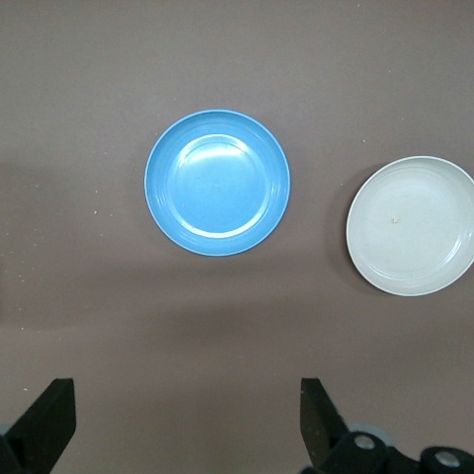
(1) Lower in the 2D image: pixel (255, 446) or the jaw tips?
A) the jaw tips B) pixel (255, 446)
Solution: B
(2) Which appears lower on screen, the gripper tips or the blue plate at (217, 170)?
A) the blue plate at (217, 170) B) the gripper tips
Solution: B
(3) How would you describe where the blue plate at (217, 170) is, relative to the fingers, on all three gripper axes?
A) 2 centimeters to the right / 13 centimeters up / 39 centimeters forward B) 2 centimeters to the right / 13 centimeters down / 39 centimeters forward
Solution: A
